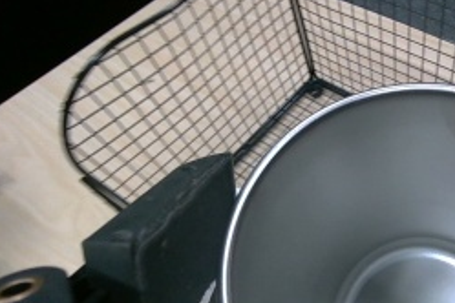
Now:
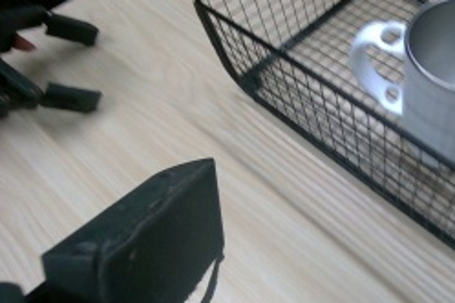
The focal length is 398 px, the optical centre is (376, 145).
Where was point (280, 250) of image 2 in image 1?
out of view
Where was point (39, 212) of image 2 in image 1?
out of view
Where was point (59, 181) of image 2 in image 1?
out of view
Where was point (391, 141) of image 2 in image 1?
hidden
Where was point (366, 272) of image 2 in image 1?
out of view
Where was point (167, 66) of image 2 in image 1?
[78, 212]
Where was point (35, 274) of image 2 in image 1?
out of view
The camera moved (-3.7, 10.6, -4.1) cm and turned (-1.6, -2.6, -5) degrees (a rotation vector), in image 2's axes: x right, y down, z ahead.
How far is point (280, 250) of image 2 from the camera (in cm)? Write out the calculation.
Same point in image 1: out of view, so can't triangulate
Depth by eye ≈ 28.9 cm
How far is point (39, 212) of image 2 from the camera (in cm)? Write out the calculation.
Same point in image 1: out of view, so can't triangulate
Depth by eye ≈ 31.2 cm
